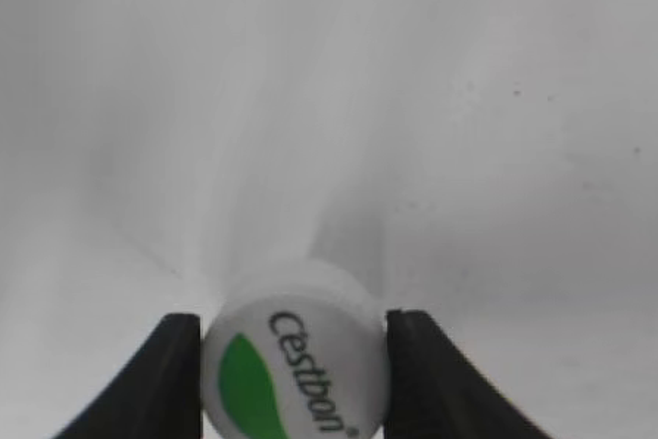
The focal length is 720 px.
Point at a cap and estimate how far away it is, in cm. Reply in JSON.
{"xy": [292, 388], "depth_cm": 10.8}
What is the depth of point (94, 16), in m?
0.124
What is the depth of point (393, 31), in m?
0.120
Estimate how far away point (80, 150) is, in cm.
12.8
